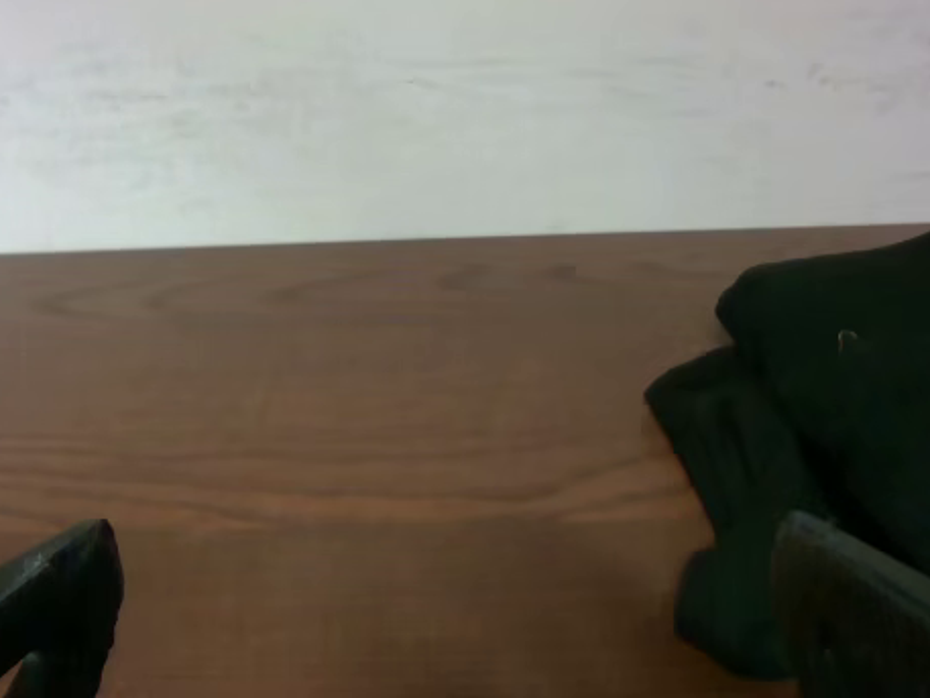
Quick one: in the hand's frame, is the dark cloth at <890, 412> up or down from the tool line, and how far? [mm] Move 80 mm down.
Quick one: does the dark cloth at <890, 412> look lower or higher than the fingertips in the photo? In the photo, the dark cloth at <890, 412> appears higher than the fingertips.
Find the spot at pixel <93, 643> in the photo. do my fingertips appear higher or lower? In the photo, the fingertips appear higher than the spot at pixel <93, 643>.
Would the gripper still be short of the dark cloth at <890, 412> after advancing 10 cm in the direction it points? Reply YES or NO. YES
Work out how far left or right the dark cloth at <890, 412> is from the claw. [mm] My estimate is 195 mm right.
